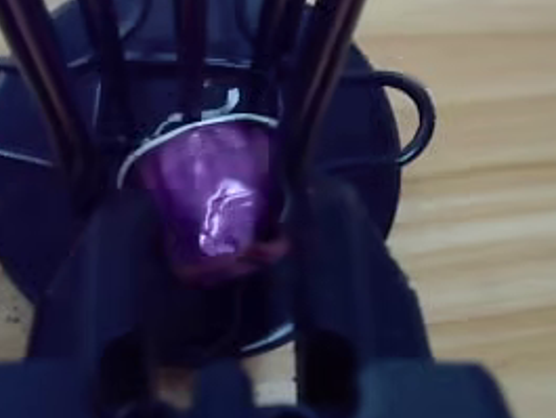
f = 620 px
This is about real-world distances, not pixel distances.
How far apart, point to point, are pixel x=147, y=103 and pixel x=150, y=43?
Answer:
Roughly 1.8 cm.
Report the point-to-point distance between pixel x=49, y=196 and pixel x=443, y=9.
Answer:
Roughly 13.1 cm.
please estimate depth for pixel x=150, y=43
Answer:
Roughly 16.6 cm.
How far would I have to move to get from pixel x=229, y=211 to pixel x=28, y=198 in a straight line?
Answer:
Roughly 6.4 cm.
Is pixel x=229, y=211 nearer to the camera than pixel x=61, y=211, or the other way round?
Answer:
Pixel x=229, y=211.
